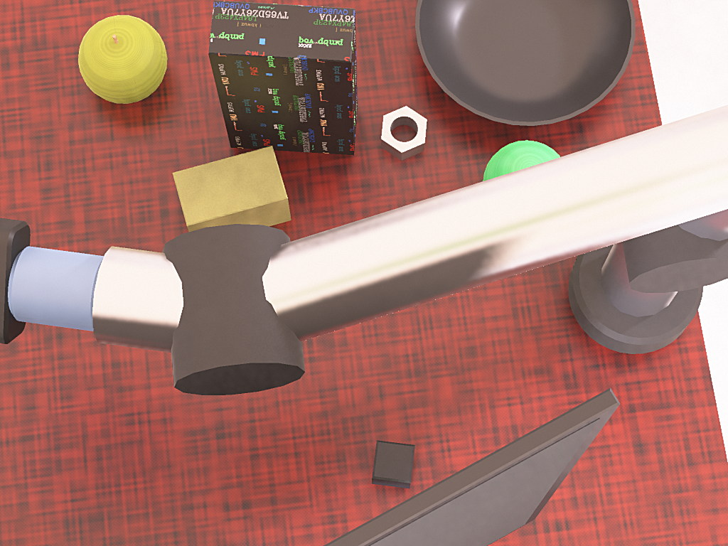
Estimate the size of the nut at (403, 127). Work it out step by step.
Real span ≈ 4.0 cm
Edge pixels: (401, 160), (406, 106)
Span in pixels = sqrt((406 - 401)^2 + (160 - 106)^2) = 54 px
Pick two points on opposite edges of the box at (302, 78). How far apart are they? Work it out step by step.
Real span ≈ 9.5 cm
Edge pixels: (213, 73), (356, 81)
Span in pixels = sqrt((356 - 213)^2 + (81 - 73)^2) = 143 px
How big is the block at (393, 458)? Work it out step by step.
Real span ≈ 3.0 cm
Edge pixels: (390, 486), (395, 443)
Span in pixels = sqrt((395 - 390)^2 + (486 - 443)^2) = 43 px
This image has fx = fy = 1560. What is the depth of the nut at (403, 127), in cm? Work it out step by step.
Distance from the camera = focal length * real span / span in pixels = 1560 * 4.0 / 54 = 115.6 cm
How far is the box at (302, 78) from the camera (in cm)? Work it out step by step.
Distance from the camera = focal length * real span / span in pixels = 1560 * 9.5 / 143 = 103.6 cm
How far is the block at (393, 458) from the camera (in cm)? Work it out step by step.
Distance from the camera = focal length * real span / span in pixels = 1560 * 3.0 / 43 = 108.8 cm
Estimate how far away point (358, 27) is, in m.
1.19
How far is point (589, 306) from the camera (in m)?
1.09
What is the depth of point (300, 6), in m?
1.01
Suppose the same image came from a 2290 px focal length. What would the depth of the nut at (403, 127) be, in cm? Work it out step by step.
Distance from the camera = focal length * real span / span in pixels = 2290 * 4.0 / 54 = 169.6 cm
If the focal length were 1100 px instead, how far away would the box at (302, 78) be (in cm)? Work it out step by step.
Distance from the camera = focal length * real span / span in pixels = 1100 * 9.5 / 143 = 73.1 cm
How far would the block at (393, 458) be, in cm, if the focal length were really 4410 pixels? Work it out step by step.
Distance from the camera = focal length * real span / span in pixels = 4410 * 3.0 / 43 = 307.7 cm
